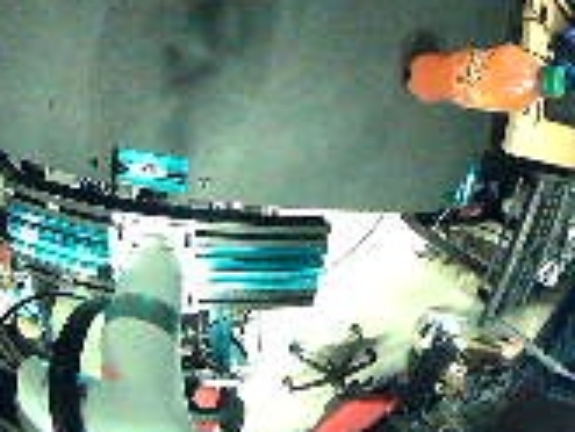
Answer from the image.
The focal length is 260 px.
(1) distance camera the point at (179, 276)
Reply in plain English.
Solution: The picture puts the point at (179, 276) at a depth of 44.1cm.
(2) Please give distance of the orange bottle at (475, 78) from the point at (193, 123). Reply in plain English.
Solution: A straight line from the orange bottle at (475, 78) to the point at (193, 123) would be 32.4cm long.
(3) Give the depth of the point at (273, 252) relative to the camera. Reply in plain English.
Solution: Measured from the camera, the point at (273, 252) is 52.0cm away.
